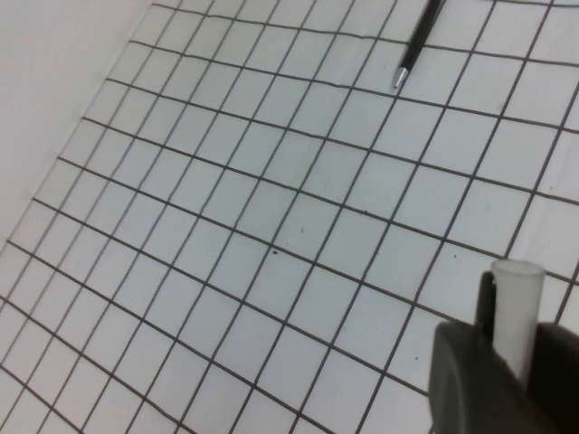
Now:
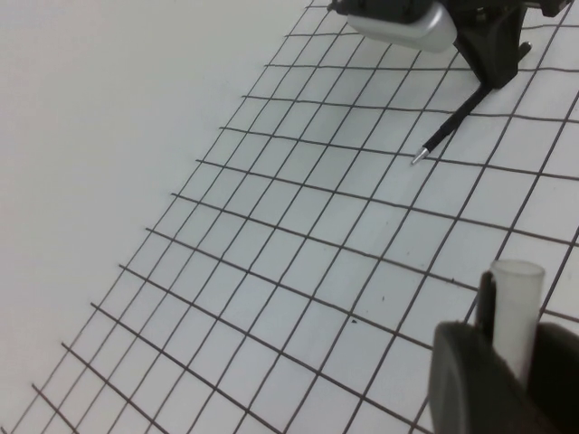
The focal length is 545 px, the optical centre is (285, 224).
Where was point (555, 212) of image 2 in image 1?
[458, 145]
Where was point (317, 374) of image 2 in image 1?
[242, 303]
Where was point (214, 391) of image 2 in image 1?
[142, 323]
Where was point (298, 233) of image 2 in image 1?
[217, 163]
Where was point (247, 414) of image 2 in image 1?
[176, 343]
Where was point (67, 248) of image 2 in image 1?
out of view
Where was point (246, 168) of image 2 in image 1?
[157, 90]
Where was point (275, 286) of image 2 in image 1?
[196, 217]
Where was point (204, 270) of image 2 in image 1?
[122, 201]
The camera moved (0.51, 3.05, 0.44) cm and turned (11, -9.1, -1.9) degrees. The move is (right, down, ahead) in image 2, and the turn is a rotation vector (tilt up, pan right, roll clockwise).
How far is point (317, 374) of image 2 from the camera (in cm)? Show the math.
In image 1: (242, 303)
Lens distortion: small
Without the rotation = (242, 303) rotated by (-11, 9.1, 1.9) degrees = (324, 414)
Parallax in y = 414 - 374 = 40 px
Pixels from centre = 414 - 224 = 190 px
Depth = (focal length * move down - pixels from centre * move ahead) / parallax = (545 * 3.05 - 190 * 0.44) / 40 = (1662.25 - 83.6) / 40 = 1578.65 / 40 = 39.5 cm
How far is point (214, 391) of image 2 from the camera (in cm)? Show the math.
In image 1: (142, 323)
Lens distortion: small
Without the rotation = (142, 323) rotated by (-11, 9.1, 1.9) degrees = (222, 428)
Parallax in y = 428 - 391 = 37 px
Pixels from centre = 428 - 224 = 204 px
Depth = (focal length * move down - pixels from centre * move ahead) / parallax = (545 * 3.05 - 204 * 0.44) / 37 = (1662.25 - 89.76) / 37 = 1572.49 / 37 = 42.5 cm
